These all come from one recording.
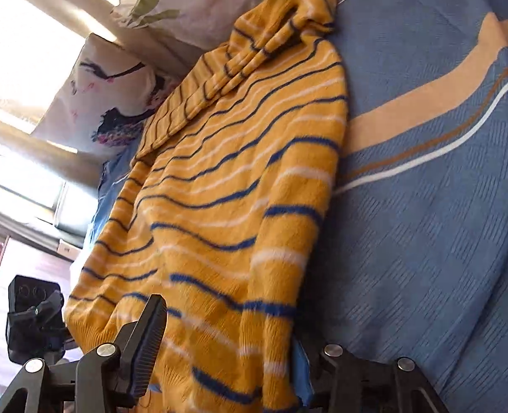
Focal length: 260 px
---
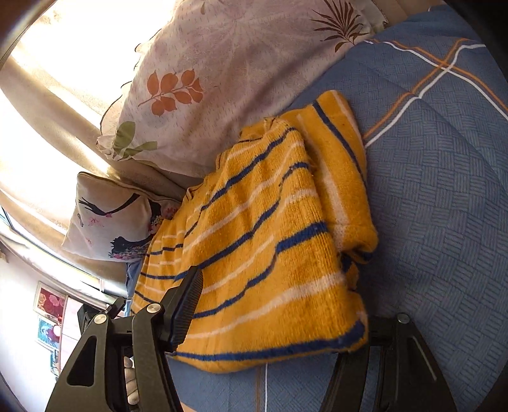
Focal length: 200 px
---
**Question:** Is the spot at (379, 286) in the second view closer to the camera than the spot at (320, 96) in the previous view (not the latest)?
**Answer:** Yep.

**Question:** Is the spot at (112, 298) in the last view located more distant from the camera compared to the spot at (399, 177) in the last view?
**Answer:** Yep.

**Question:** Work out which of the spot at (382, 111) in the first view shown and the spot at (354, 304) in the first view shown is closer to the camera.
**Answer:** spot at (354, 304) in the first view shown

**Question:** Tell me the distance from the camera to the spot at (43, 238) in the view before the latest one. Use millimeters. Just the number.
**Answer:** 1202

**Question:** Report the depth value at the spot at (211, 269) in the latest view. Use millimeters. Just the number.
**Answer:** 150

